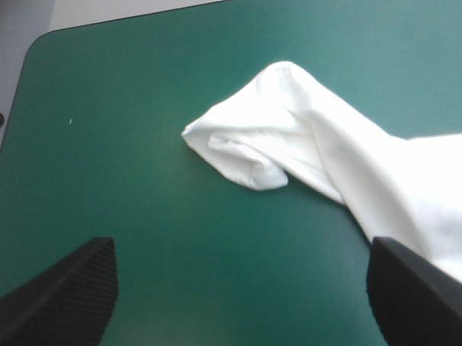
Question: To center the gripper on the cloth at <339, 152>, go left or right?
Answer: right

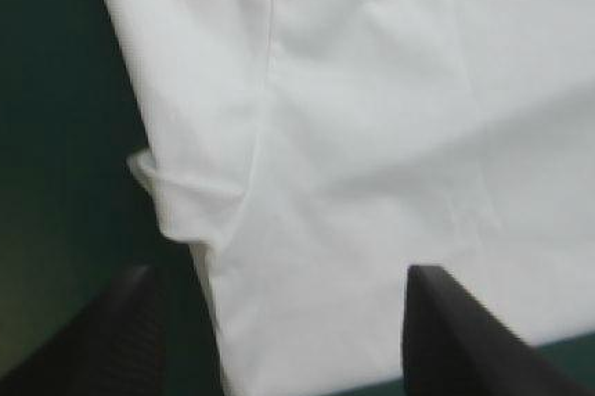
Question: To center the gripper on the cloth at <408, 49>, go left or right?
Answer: right

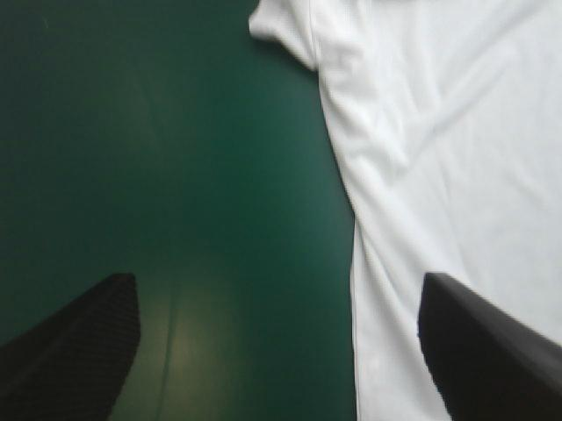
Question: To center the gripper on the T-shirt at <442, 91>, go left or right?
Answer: right

